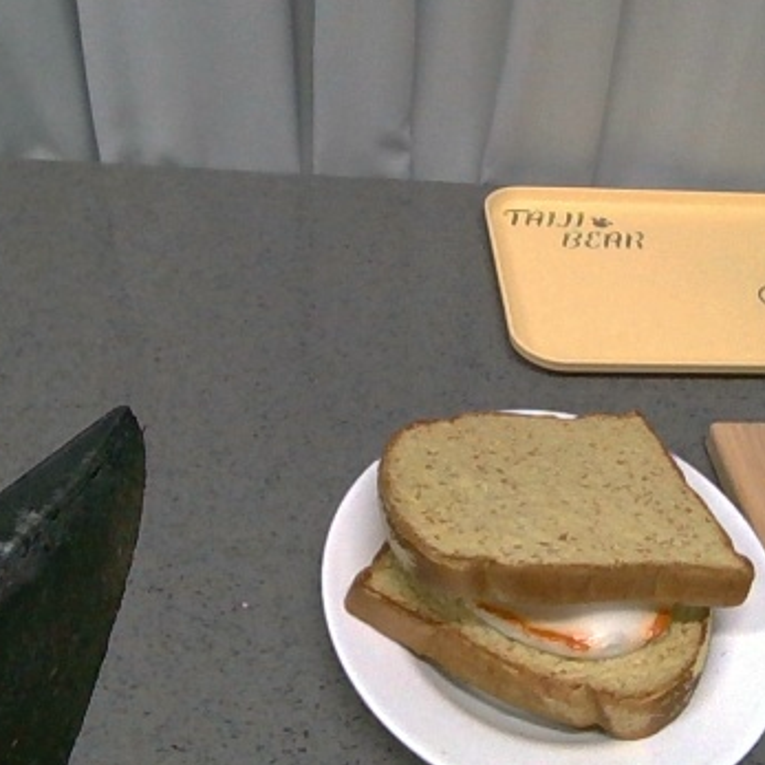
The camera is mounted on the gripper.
What's the depth to the plate @ (x=497, y=750)? No need to be exact.
32 centimeters
In this camera frame, is the plate @ (x=497, y=750) above or below where the gripper is pointing, i.e. should it move up or down?
down
